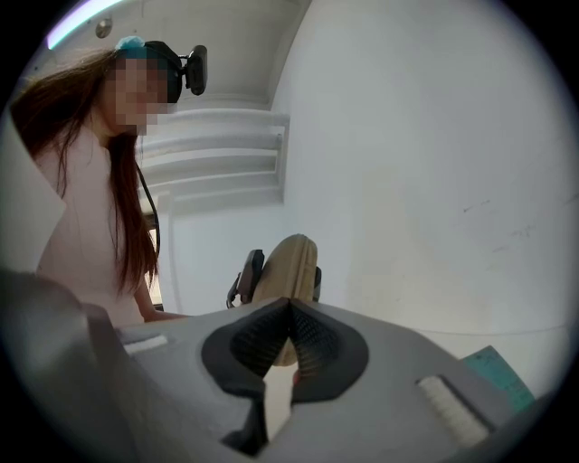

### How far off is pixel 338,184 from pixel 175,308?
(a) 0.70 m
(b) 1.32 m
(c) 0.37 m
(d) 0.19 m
(b)

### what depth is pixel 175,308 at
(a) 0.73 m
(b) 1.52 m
(a)

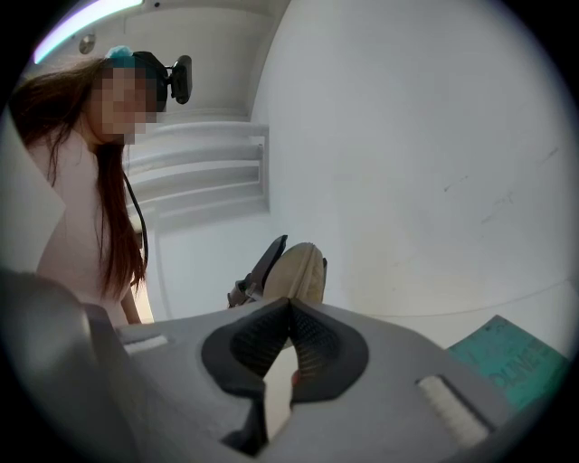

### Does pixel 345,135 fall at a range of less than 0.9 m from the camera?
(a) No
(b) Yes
(b)

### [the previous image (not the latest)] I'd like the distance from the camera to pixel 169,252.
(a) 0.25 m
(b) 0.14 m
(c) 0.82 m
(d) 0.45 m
(c)

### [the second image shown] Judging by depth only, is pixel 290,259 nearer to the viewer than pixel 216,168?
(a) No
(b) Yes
(b)

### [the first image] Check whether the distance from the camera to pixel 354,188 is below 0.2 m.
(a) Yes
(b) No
(b)

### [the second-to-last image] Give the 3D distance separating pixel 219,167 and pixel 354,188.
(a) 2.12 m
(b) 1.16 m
(b)

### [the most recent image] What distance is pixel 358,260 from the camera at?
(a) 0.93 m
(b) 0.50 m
(b)

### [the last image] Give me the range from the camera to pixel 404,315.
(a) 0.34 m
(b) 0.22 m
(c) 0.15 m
(a)

